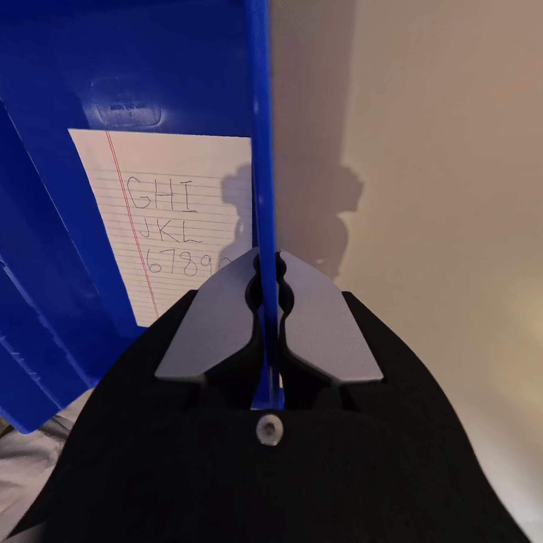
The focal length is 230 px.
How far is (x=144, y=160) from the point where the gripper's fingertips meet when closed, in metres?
0.11

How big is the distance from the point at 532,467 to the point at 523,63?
1.377ft

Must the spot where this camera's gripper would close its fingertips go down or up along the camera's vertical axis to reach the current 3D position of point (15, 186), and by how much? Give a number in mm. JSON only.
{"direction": "up", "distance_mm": 51}

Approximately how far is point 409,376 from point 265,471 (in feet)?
0.15

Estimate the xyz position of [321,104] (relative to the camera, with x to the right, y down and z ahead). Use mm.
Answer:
(29, -97, 133)

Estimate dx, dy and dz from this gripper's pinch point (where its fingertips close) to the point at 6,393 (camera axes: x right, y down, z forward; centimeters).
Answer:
(-19.7, 10.1, 2.8)

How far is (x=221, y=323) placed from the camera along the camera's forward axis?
7.9 centimetres

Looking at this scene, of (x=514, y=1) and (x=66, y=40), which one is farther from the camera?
(x=66, y=40)

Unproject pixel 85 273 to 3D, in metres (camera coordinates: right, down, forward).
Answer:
(-0.175, 0.002, 0.215)

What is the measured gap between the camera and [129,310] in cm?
23.6

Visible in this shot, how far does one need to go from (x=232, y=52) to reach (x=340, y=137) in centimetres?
7.5

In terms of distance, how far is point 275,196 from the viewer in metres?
0.16

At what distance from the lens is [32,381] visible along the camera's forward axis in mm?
183

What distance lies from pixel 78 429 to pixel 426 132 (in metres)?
0.19

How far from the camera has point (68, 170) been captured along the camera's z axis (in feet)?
0.56

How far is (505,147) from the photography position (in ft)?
0.43

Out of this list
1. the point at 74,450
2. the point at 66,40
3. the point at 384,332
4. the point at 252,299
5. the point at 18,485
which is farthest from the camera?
the point at 18,485

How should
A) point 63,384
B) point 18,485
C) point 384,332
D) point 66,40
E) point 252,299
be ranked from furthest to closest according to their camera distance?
point 18,485
point 63,384
point 66,40
point 252,299
point 384,332

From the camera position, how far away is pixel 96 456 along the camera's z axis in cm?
4.7

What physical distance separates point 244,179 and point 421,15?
0.12 meters

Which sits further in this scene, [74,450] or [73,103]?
[73,103]

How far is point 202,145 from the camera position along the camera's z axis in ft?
0.49

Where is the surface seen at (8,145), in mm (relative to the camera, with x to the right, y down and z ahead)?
(-183, -88, 159)

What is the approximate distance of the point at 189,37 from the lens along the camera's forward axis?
12.3 centimetres

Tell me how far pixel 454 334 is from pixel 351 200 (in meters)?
0.15

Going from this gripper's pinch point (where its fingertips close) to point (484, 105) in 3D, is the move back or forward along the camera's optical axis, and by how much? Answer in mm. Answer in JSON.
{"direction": "back", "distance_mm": 20}

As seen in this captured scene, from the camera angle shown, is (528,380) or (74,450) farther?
(528,380)
